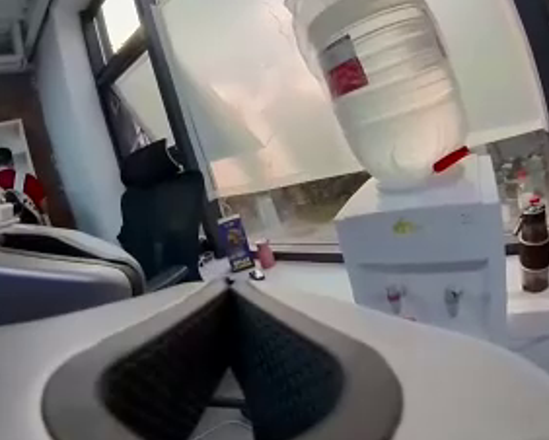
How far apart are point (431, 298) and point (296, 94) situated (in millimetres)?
945

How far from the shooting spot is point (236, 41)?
3.967 feet

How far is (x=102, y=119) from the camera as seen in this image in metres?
2.026

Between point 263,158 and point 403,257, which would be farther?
point 263,158

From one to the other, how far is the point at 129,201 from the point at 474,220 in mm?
1357

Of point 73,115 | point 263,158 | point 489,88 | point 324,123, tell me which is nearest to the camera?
point 489,88

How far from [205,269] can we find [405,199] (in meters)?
1.325

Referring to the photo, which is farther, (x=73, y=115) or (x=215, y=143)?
(x=73, y=115)

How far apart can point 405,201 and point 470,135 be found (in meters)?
0.619

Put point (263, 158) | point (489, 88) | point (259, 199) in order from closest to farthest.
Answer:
point (489, 88) → point (263, 158) → point (259, 199)

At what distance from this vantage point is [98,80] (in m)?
1.944

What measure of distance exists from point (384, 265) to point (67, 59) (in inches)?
100.48

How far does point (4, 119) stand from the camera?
78.34 inches

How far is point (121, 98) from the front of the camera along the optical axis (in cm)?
197.0

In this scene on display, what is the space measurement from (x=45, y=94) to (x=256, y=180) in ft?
7.745

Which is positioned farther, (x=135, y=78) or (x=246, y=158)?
(x=135, y=78)

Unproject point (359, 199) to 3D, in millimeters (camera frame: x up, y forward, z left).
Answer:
(40, 634, -182)

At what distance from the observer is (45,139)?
233.1 centimetres

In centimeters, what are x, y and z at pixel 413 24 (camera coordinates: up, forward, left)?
(31.7, 41.5, -25.3)

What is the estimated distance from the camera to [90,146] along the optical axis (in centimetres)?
196.9

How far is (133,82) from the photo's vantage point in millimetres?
1806

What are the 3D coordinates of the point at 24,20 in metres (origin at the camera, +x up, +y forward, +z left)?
(1.744, 1.719, 2.344)

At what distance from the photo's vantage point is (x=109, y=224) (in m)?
2.137
